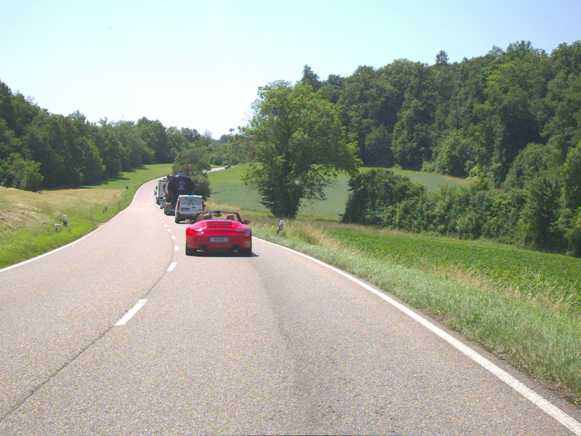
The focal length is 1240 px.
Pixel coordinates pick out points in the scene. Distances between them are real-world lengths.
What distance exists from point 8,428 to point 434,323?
8.28m

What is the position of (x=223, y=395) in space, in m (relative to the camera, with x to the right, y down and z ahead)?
(-0.52, 1.38, 9.76)

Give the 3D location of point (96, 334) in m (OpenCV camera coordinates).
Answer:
(-2.21, 1.31, 14.19)

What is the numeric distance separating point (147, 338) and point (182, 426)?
17.5 feet

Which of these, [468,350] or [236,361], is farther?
[468,350]

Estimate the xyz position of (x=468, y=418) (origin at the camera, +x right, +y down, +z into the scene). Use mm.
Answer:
(1267, 1415, 8859)

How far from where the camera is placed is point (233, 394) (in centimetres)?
980

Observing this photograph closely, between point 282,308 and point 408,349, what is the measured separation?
5.03 metres

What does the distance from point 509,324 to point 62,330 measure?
5202mm

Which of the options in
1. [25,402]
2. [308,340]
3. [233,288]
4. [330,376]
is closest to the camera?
[25,402]

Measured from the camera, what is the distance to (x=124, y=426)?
8.39 meters

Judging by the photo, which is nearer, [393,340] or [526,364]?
[526,364]

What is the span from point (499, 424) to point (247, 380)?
8.84 ft

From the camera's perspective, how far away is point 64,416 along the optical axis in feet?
29.0

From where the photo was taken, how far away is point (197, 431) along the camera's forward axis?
8.24 metres

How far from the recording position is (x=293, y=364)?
1159cm

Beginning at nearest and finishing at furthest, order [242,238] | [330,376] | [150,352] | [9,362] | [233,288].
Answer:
[330,376] < [9,362] < [150,352] < [233,288] < [242,238]

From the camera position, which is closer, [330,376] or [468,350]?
[330,376]

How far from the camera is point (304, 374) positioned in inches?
433

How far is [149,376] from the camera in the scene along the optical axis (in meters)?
10.9

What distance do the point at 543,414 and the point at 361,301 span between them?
32.7 feet

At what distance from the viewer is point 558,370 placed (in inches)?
429

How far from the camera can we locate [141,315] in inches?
642
